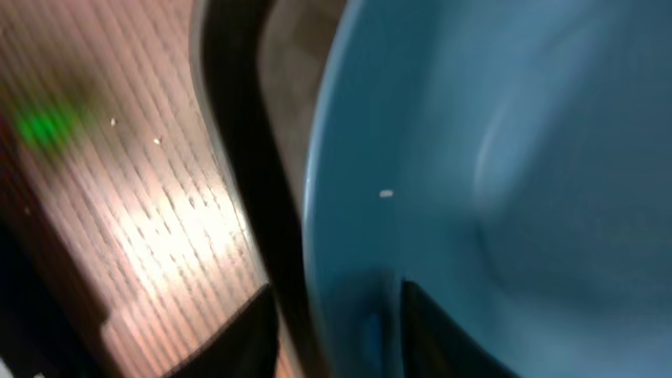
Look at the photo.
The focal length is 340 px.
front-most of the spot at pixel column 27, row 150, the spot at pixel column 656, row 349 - the spot at pixel column 656, row 349
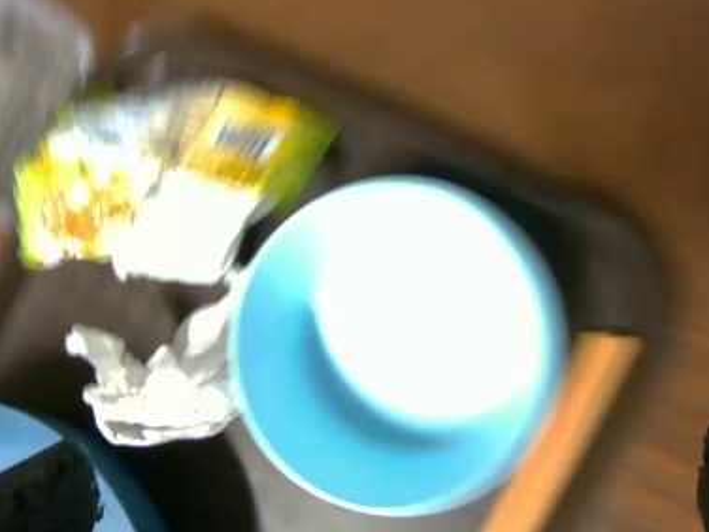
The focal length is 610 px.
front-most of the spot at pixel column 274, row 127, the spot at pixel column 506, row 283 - the spot at pixel column 506, row 283
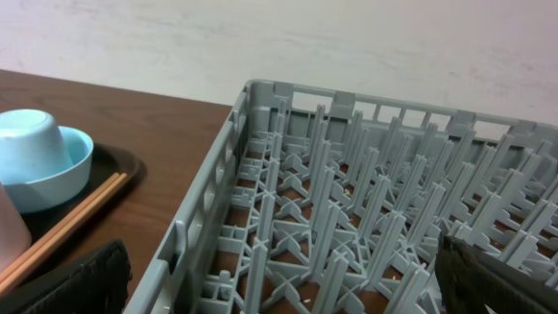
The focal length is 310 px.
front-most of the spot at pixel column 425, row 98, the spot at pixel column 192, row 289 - the spot at pixel column 192, row 289
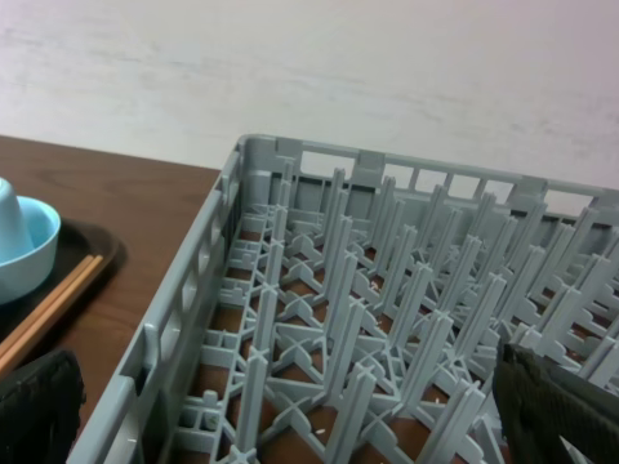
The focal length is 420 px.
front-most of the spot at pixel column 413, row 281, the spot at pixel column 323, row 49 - the spot at pixel column 413, row 281
